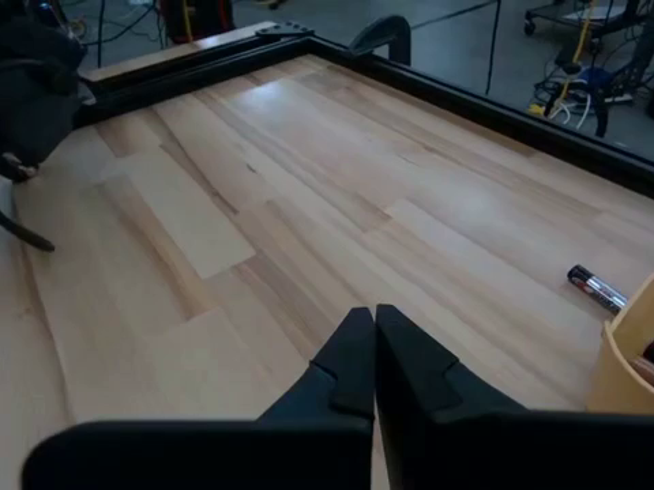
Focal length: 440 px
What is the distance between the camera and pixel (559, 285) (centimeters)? 27 cm.
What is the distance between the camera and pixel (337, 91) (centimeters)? 50 cm.
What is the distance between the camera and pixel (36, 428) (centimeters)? 22 cm.
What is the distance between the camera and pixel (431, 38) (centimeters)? 309 cm.
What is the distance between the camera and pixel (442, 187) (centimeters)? 35 cm.
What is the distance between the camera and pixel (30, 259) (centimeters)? 32 cm.
